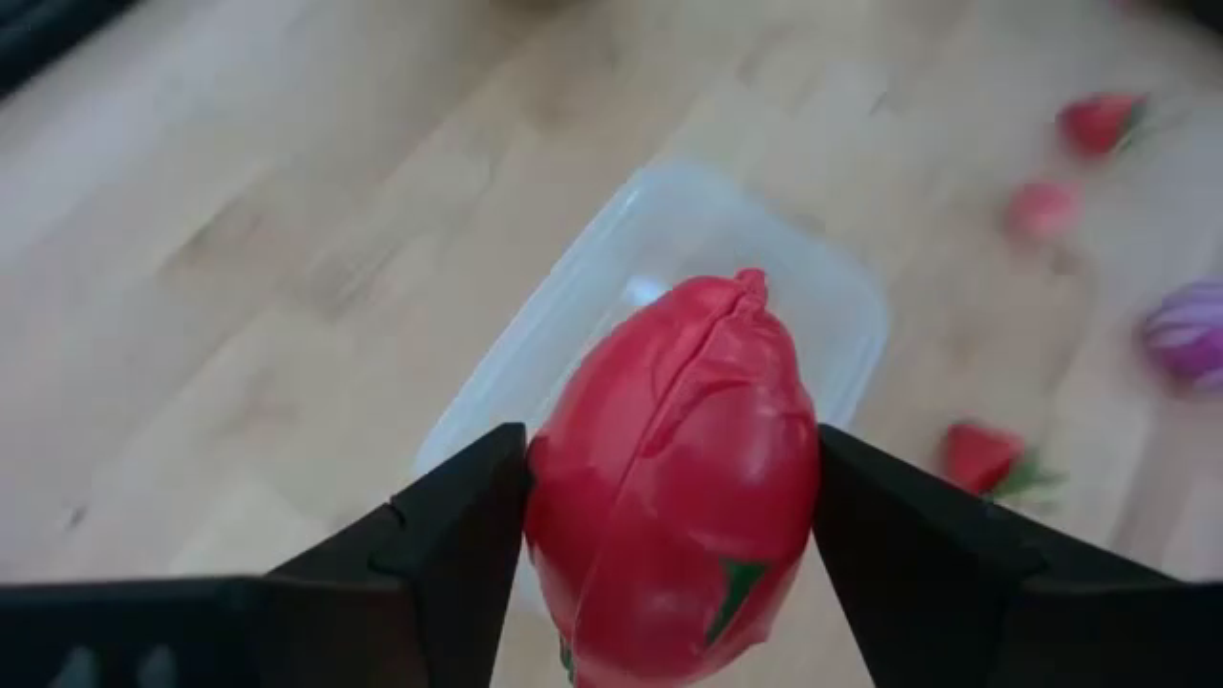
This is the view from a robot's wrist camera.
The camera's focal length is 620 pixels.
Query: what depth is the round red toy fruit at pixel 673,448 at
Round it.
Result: Looks like 3 inches.
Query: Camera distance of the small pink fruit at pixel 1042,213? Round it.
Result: The depth is 13 inches.
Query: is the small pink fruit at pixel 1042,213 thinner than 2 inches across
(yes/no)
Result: Yes.
